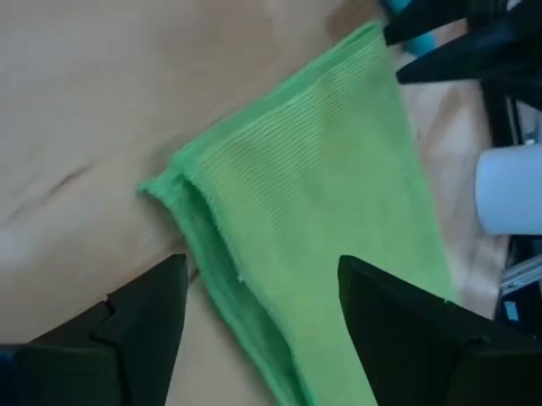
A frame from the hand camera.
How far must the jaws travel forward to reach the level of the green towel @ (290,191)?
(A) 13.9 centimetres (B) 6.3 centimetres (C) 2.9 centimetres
(B) 6.3 centimetres

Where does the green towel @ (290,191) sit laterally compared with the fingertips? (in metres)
Right by 0.017 metres.

